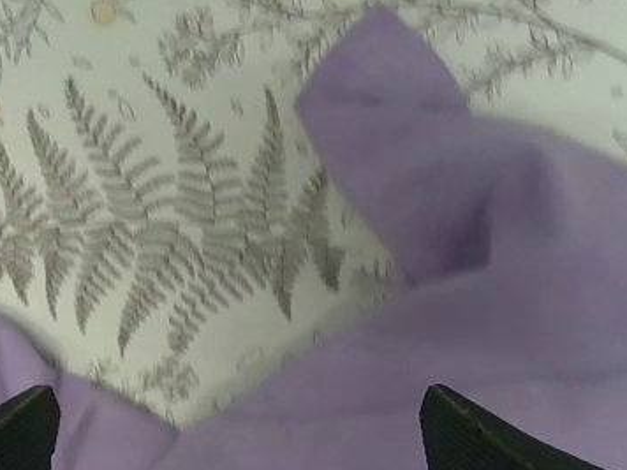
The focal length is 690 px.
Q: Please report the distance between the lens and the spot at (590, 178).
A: Looks like 21.6 cm.
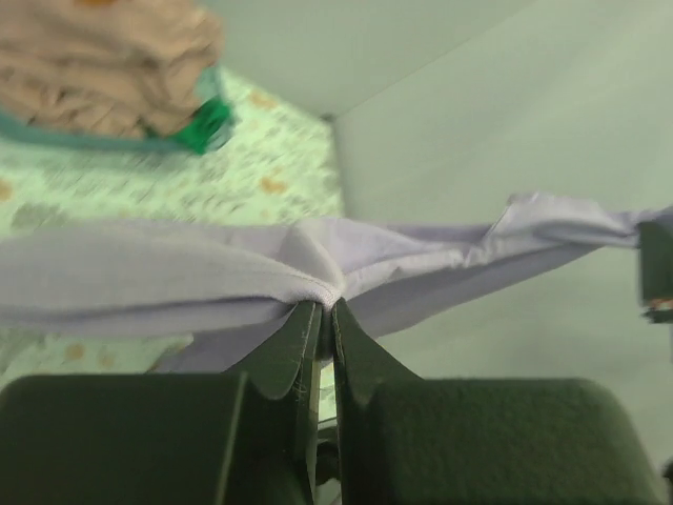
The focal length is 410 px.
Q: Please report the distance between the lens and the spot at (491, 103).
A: Looks like 84.2 cm.
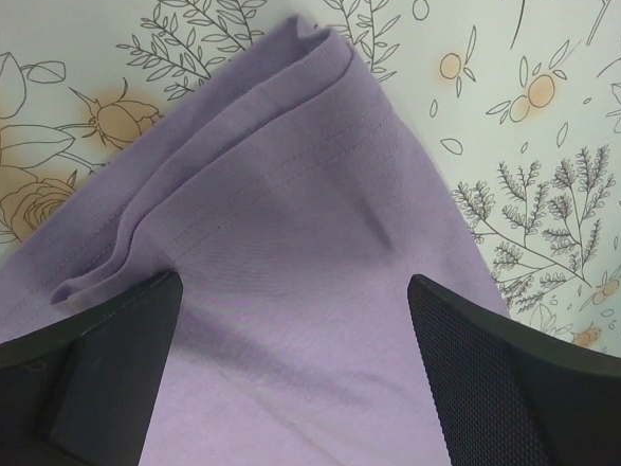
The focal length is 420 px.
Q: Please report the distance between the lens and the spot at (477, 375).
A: Looks like 9.4 cm.
